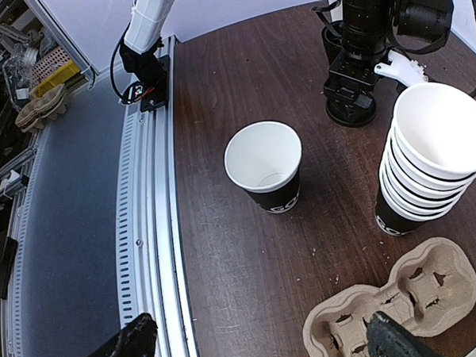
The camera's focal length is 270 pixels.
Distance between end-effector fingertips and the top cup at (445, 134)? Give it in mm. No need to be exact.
191
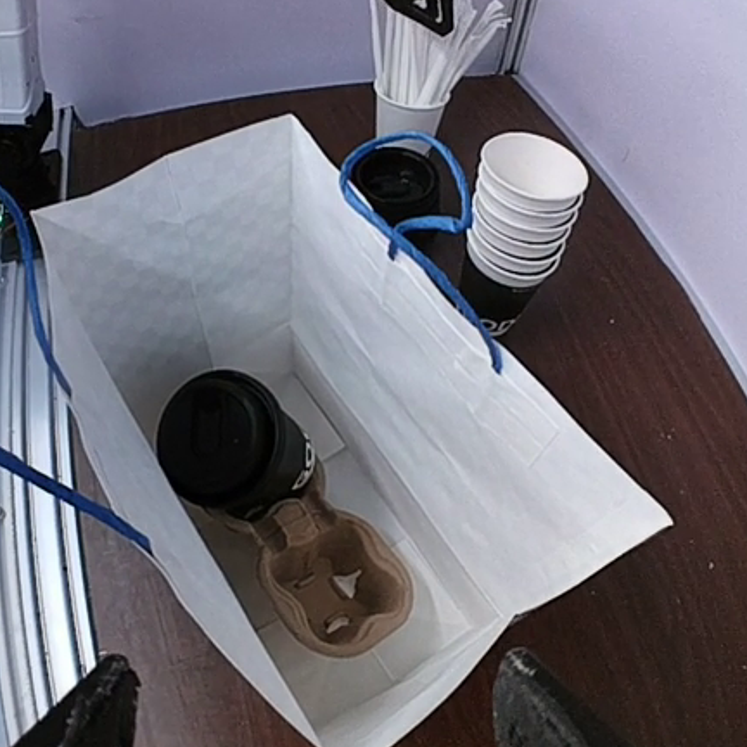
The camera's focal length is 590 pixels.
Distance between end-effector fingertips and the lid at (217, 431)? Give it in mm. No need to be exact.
273
